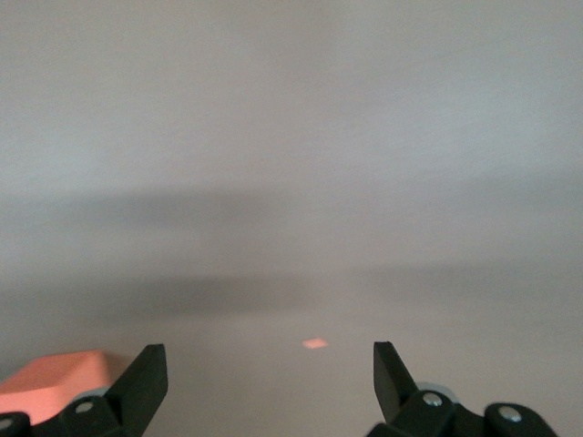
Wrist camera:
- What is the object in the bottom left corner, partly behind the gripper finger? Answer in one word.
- block
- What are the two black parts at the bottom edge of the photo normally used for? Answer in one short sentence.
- They are gripper fingers, used for grasping and holding objects.
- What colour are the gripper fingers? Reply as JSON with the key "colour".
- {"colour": "black"}
- Estimate the distance that separates the tiny orange crumb at x=314, y=343 and the spot at x=4, y=225. No need to be exact.
- 302 millimeters
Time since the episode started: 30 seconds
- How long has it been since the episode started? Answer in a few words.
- 30 seconds
